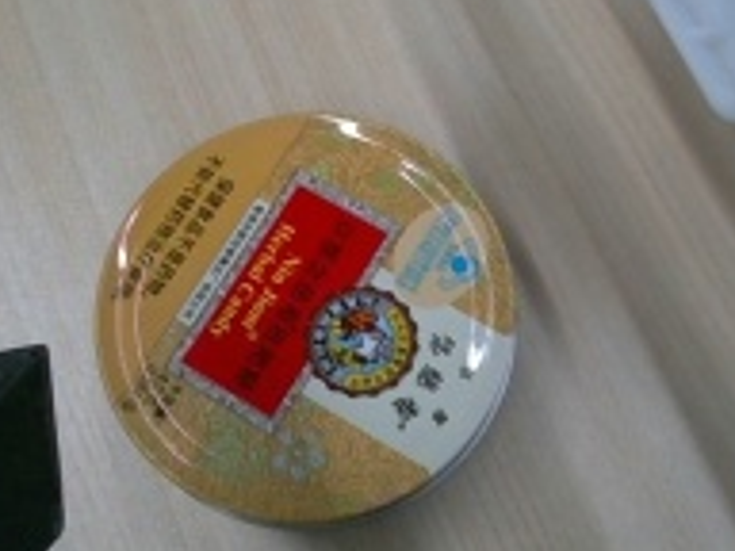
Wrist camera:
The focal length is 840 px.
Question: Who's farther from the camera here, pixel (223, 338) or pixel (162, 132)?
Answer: pixel (162, 132)

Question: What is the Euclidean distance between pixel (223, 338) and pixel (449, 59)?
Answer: 3.1 in

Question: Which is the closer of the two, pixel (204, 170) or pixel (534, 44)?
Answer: pixel (204, 170)

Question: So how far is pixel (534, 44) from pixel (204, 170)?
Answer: 3.0 in

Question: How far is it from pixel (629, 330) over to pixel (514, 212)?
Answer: 1.3 in

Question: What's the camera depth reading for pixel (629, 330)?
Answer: 6.2 in

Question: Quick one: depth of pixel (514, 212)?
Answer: 6.5 in

